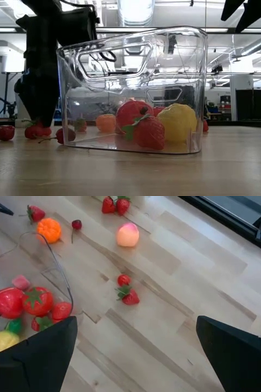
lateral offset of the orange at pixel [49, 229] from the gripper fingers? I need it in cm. left by 17.4 cm
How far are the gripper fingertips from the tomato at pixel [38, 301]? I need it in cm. ~26.5 cm
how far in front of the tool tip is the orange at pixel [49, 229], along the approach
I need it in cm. ~30.6 cm
